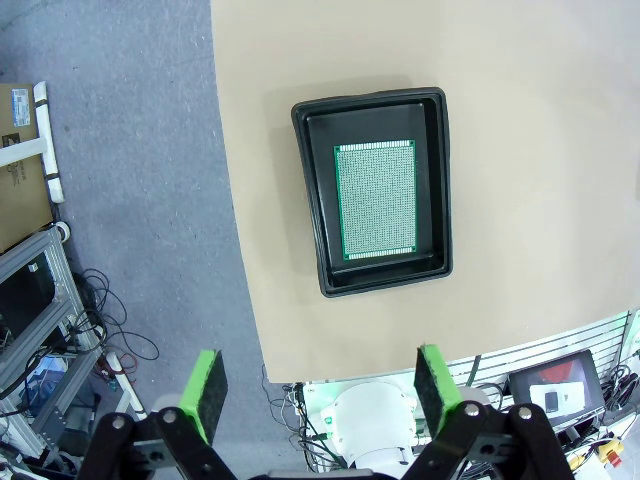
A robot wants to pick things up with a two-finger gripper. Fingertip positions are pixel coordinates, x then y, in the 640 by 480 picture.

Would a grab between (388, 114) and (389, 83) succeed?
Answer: Yes

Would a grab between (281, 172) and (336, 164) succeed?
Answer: Yes

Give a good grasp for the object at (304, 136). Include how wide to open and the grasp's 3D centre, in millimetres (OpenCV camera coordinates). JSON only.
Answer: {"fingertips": [[302, 206], [327, 202]], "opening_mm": 24, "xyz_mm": [-5, -39, 346]}

